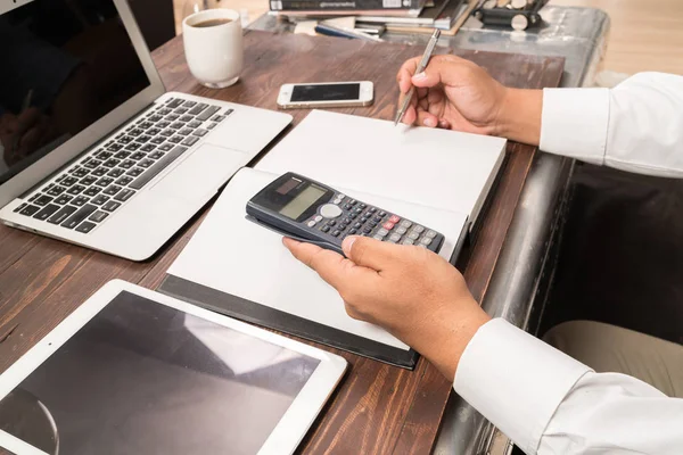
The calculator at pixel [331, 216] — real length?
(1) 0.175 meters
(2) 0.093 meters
1

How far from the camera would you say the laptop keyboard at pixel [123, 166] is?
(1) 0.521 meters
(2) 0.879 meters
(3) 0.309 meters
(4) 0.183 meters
2

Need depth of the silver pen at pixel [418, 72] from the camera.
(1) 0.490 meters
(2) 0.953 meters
2

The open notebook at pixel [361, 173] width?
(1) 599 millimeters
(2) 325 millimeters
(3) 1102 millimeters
2

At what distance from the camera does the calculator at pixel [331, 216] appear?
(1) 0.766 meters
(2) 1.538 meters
1

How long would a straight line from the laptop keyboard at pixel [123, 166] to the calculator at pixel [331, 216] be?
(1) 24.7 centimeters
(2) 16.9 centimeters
1

